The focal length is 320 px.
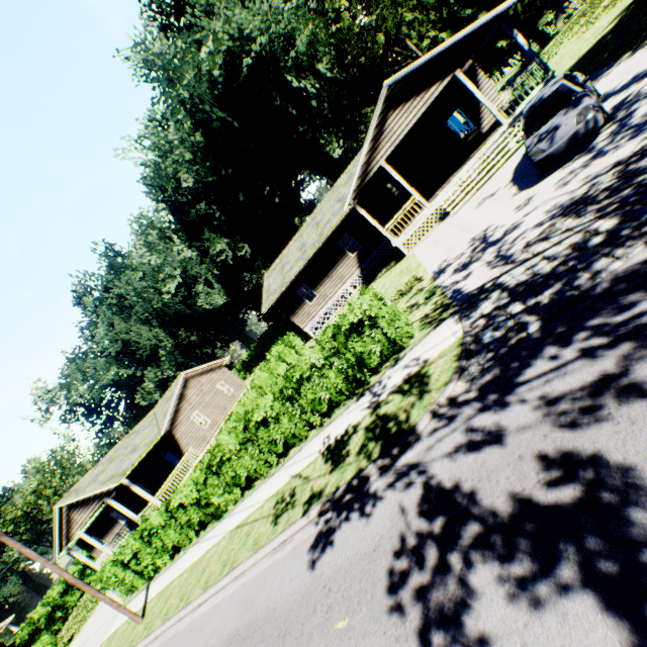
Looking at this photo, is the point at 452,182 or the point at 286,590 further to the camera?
the point at 452,182

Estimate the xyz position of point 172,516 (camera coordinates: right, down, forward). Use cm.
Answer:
(-677, 863, 1450)

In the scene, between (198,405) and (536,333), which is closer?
(536,333)

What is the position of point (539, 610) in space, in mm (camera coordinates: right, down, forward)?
(2067, 2744, 3098)

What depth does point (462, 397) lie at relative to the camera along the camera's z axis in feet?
20.1

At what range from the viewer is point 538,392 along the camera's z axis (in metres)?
4.80

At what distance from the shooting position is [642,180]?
6105 millimetres

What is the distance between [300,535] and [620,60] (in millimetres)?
19074

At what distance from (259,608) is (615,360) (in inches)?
319

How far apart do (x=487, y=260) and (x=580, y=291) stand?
4181 millimetres

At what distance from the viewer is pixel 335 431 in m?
9.78

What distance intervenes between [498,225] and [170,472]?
2917 centimetres

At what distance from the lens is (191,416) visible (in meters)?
27.4

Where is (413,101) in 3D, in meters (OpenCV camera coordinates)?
(4.46, -10.94, 15.95)

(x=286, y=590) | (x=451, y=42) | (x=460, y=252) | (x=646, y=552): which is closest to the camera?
(x=646, y=552)

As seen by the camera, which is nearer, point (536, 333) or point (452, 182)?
point (536, 333)

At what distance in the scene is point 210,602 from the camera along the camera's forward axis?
9039 mm

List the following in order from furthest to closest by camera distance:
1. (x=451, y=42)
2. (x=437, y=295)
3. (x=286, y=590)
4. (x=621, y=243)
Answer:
(x=451, y=42) → (x=437, y=295) → (x=286, y=590) → (x=621, y=243)

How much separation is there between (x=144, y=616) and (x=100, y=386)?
6674 cm

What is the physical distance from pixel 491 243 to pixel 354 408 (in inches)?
262

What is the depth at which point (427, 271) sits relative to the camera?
13.6m

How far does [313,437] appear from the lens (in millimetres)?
10883

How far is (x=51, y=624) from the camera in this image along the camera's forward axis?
3106 centimetres
